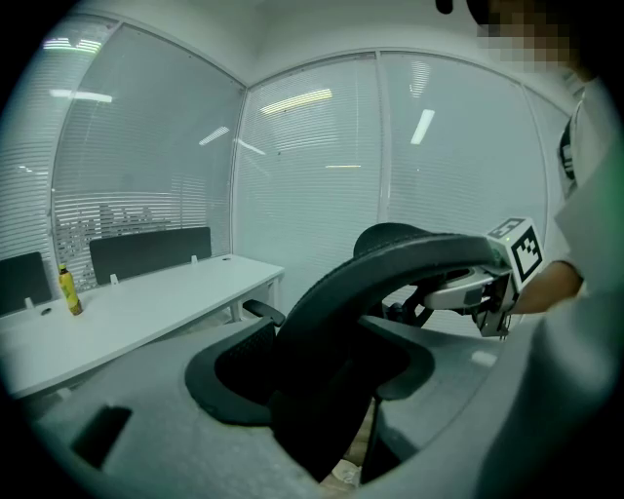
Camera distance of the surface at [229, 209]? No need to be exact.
Approximately 1.14 m.
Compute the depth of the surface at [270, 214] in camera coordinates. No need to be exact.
Approximately 1.00 m.
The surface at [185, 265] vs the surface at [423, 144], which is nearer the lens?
The surface at [423, 144].
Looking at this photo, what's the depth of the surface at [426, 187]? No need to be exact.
Approximately 0.63 m.
